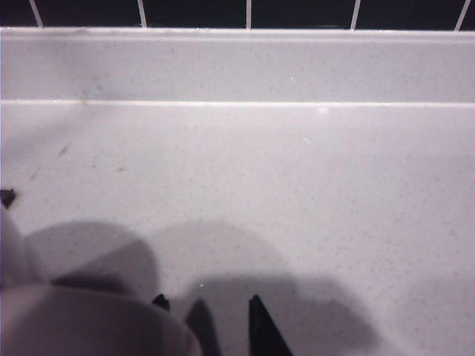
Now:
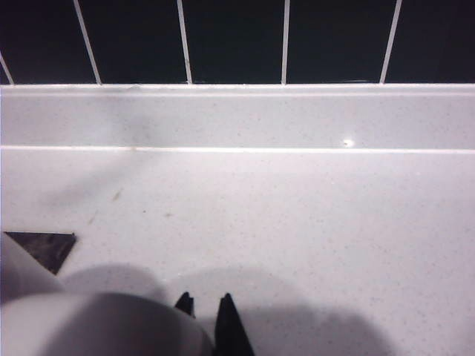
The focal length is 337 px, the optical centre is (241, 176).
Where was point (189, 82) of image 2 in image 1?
[143, 25]
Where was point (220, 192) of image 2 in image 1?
[181, 146]
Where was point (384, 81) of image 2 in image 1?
[355, 26]
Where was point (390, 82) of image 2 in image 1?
[360, 28]
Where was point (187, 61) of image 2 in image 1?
[140, 0]
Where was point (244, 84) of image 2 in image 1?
[206, 28]
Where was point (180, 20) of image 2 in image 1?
out of view
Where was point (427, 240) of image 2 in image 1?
[396, 190]
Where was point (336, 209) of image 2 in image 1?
[304, 161]
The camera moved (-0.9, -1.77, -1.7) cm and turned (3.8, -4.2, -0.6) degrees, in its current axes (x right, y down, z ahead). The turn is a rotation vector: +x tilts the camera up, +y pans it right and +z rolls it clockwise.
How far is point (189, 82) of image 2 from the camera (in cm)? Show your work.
Match in image 1: (143, 25)
Lens distortion: small
With the camera's turn undone = (143, 25) rotated by (-3.8, 4.2, 0.6) degrees = (173, 53)
Disparity in y = 53 - 82 = -29 px
Pixels from centre = 53 - 176 = -123 px
Depth = (focal length · move down - pixels from centre · move ahead) / disparity = (337 · (-1.77) - (-123) · (-1.7)) / (-29) = (-596.49 - 209.1) / (-29) = -805.59 / (-29) = 27.8 cm
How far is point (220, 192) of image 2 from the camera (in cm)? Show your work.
Match in image 1: (181, 146)
Lens distortion: small
With the camera's turn undone = (181, 146) rotated by (-3.8, 4.2, 0.6) degrees = (207, 168)
Disparity in y = 168 - 192 = -24 px
Pixels from centre = 168 - 176 = -8 px
Depth = (focal length · move down - pixels from centre · move ahead) / disparity = (337 · (-1.77) - (-8) · (-1.7)) / (-24) = (-596.49 - 13.6) / (-24) = -610.09 / (-24) = 25.4 cm
